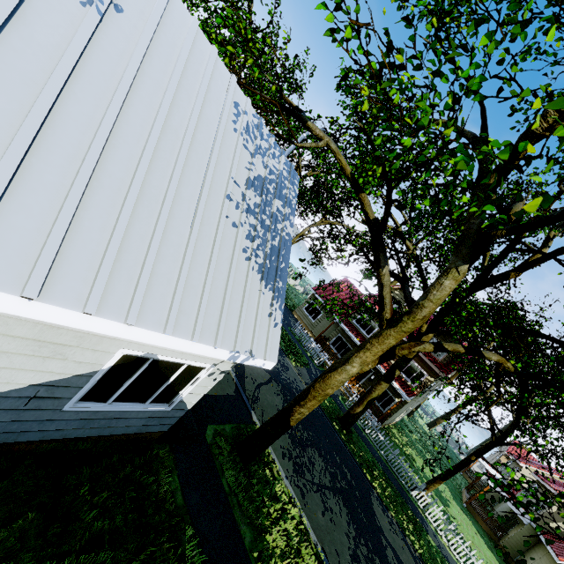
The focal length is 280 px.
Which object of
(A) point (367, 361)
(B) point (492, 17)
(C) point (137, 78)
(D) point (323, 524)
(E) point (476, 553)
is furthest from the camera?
(E) point (476, 553)

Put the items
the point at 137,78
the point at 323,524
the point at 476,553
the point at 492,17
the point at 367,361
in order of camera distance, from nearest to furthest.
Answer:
the point at 492,17
the point at 137,78
the point at 367,361
the point at 323,524
the point at 476,553

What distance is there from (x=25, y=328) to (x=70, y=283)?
99cm

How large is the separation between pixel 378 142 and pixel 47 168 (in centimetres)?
416

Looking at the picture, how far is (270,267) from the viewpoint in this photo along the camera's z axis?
5.89 metres

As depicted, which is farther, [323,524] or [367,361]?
[323,524]

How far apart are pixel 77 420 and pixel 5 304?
311cm

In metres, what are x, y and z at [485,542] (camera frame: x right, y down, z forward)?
(14.79, 18.96, 20.53)

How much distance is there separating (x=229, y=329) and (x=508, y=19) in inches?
193

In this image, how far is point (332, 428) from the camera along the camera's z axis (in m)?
15.2

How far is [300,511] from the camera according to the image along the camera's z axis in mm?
8344

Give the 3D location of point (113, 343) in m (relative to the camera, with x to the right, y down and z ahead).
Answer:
(-2.32, 0.84, 3.88)

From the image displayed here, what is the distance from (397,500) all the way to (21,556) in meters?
16.1

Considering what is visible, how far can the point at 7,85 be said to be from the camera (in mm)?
2428

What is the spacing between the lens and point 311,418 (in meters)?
14.0

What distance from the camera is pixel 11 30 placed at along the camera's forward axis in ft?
8.13

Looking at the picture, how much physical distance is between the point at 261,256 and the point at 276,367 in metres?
11.1

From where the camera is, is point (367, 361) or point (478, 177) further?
point (367, 361)

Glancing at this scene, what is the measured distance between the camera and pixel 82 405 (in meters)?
4.37

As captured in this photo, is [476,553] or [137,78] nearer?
[137,78]

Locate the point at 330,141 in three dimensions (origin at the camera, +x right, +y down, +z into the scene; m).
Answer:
(1.40, -4.03, 8.09)

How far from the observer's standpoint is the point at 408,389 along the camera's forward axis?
20469mm

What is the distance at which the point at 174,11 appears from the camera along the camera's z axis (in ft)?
13.5
